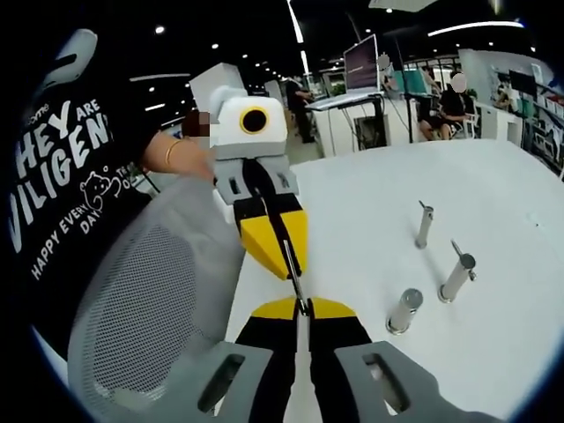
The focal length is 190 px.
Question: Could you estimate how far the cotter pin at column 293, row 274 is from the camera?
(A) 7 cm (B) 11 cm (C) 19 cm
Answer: B

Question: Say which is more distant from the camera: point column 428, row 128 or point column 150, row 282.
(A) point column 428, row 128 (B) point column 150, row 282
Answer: A

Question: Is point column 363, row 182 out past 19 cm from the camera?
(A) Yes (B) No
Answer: A

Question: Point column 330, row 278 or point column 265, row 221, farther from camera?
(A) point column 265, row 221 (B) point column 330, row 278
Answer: B

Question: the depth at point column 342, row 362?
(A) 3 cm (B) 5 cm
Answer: B

